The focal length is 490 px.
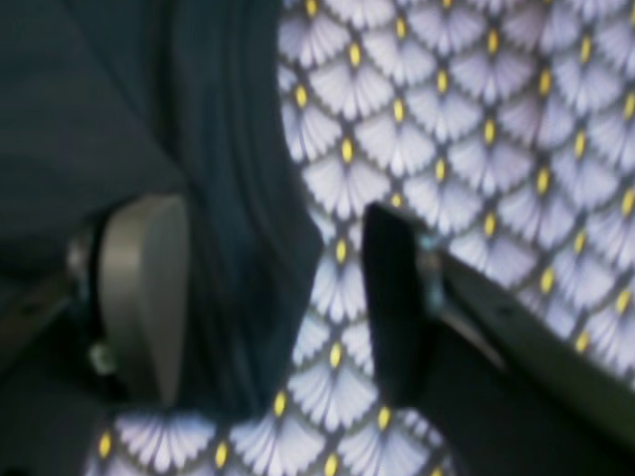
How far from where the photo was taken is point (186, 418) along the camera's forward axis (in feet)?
0.513

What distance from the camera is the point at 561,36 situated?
223 mm

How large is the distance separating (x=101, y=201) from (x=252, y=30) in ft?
0.287

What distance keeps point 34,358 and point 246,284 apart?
105 mm

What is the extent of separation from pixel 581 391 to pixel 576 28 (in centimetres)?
20.8

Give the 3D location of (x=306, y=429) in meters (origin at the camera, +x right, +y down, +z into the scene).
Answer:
(-0.004, 0.065, 0.164)

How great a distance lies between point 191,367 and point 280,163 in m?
0.080

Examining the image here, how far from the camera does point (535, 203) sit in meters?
0.203

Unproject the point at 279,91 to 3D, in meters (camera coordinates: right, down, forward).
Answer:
(-0.015, -0.055, 0.191)

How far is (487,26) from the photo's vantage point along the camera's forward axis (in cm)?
21.8

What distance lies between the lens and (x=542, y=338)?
0.074 meters

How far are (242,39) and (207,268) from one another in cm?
8.9

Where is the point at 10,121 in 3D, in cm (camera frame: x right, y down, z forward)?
(-10.6, -4.0, 16.3)

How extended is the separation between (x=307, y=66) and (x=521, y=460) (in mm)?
163

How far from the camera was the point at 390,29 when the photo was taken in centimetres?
20.8

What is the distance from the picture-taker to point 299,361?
169mm

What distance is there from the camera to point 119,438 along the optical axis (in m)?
0.150

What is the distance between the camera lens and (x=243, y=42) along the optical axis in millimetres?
191
